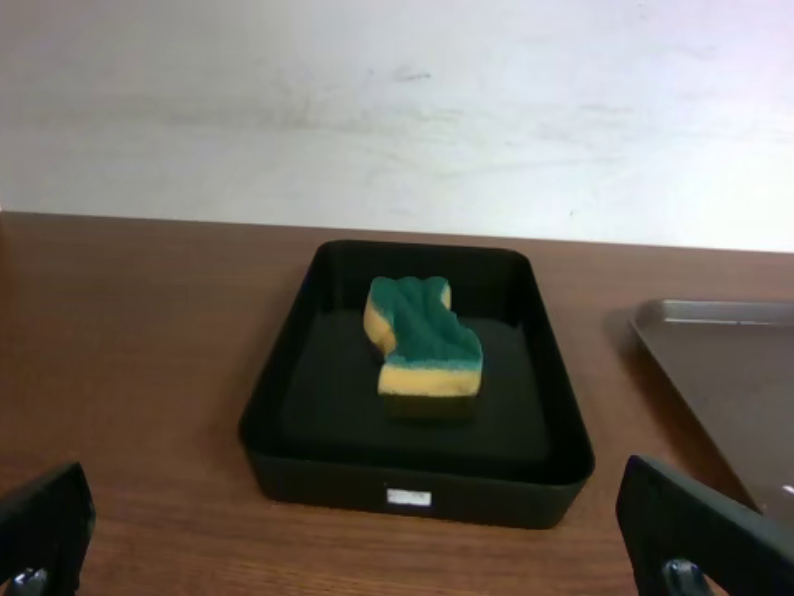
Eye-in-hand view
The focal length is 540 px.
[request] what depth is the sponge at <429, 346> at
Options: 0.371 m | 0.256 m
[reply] 0.371 m
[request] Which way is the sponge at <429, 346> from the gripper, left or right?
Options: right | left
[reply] right
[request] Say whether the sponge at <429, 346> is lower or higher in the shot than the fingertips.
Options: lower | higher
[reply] higher
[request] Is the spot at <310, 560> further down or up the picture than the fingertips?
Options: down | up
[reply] down
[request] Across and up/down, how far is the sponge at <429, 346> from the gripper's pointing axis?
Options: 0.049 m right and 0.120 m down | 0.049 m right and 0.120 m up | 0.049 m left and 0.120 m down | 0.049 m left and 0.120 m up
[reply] 0.049 m right and 0.120 m down
